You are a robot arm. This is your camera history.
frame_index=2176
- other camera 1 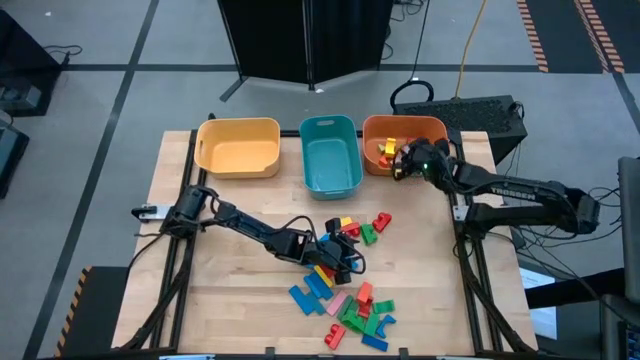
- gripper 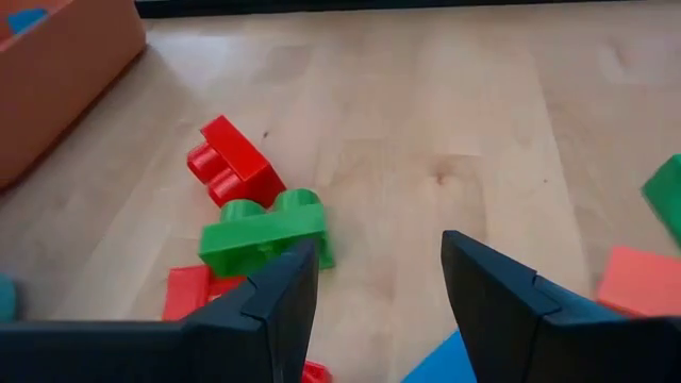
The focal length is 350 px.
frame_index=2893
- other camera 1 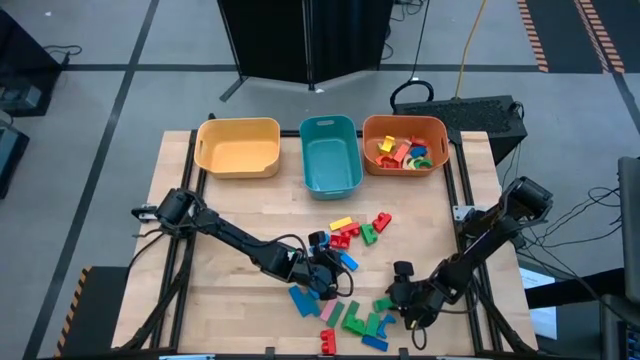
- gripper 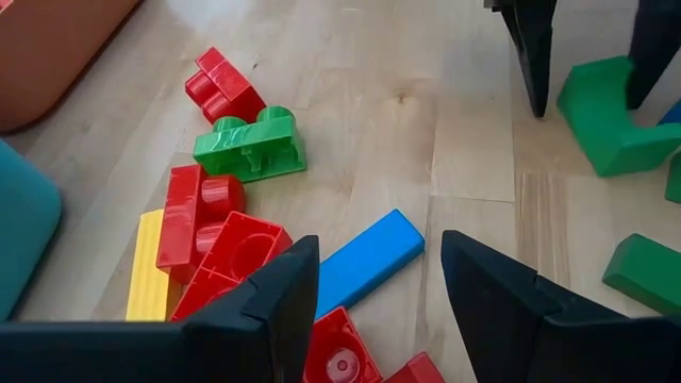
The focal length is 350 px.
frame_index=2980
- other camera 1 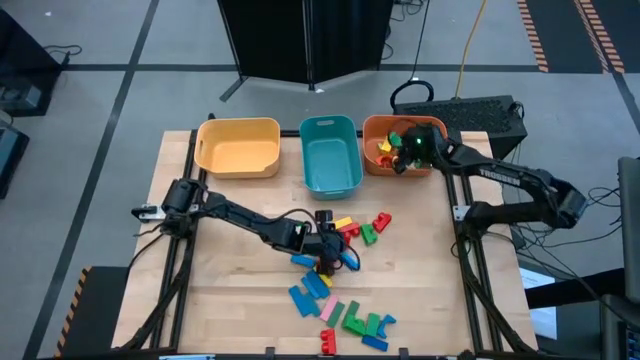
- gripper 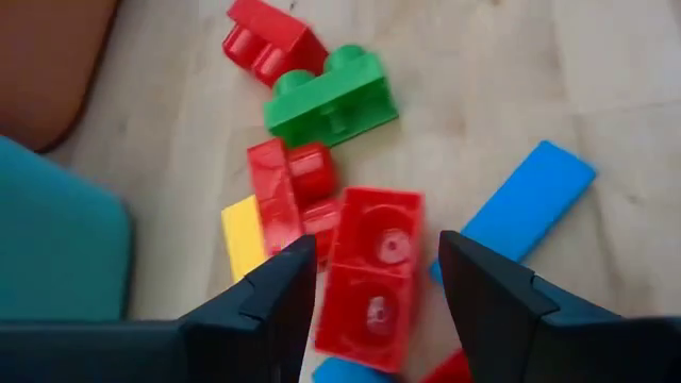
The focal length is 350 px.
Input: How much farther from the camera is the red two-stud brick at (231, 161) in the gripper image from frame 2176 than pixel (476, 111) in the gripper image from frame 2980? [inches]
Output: 1.2 inches
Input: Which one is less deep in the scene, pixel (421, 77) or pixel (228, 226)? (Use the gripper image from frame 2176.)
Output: pixel (228, 226)
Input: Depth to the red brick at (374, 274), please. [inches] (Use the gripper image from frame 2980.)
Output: approximately 4.9 inches
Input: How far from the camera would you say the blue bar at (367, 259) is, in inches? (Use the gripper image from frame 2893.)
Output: approximately 6.9 inches
